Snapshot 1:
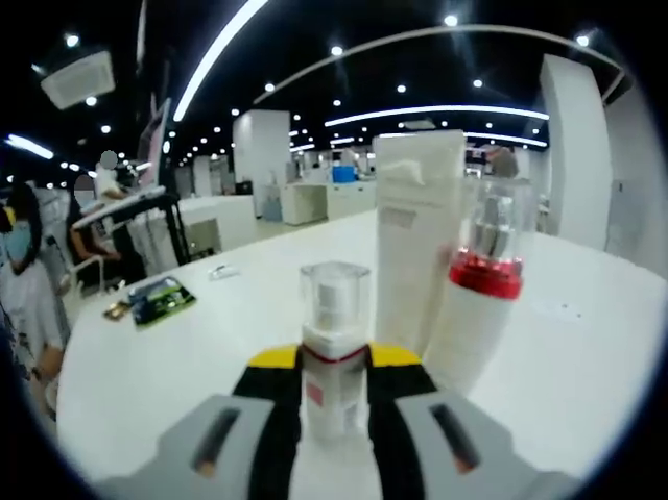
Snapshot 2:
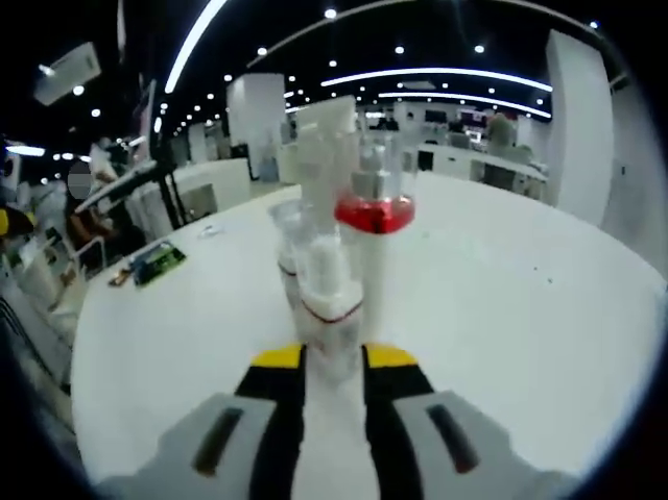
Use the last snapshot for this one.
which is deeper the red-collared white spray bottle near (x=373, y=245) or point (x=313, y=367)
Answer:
point (x=313, y=367)
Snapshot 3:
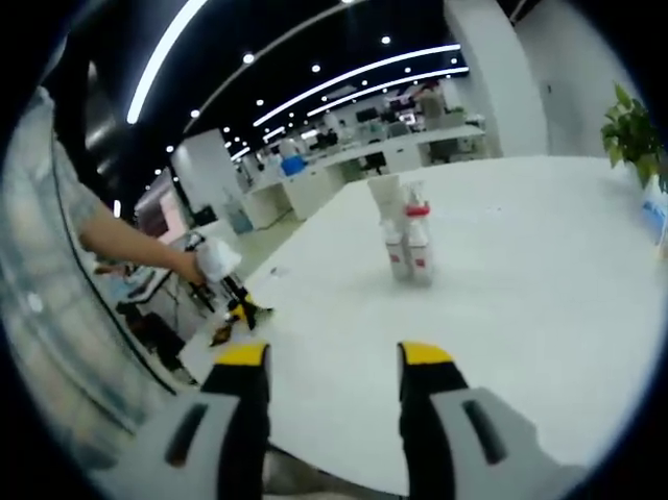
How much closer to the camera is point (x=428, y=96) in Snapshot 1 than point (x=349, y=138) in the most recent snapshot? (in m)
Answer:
1.69
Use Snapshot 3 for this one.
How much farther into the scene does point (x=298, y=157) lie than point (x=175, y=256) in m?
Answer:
2.61
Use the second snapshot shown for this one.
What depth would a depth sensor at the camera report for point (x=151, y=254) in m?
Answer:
0.34
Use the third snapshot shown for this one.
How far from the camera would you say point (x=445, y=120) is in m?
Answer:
2.66
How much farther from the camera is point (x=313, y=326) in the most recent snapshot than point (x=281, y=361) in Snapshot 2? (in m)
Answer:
0.28
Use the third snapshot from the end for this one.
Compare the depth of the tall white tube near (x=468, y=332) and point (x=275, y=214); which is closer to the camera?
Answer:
tall white tube near (x=468, y=332)
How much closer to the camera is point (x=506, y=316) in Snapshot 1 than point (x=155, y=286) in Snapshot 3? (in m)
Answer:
0.33
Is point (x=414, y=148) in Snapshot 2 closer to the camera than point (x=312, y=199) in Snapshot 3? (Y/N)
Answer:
Y.
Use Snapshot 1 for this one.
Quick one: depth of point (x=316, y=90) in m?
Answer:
3.51
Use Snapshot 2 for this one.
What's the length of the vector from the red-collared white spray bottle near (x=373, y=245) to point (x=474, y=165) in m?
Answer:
2.27
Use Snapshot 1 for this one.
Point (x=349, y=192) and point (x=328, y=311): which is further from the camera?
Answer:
point (x=349, y=192)
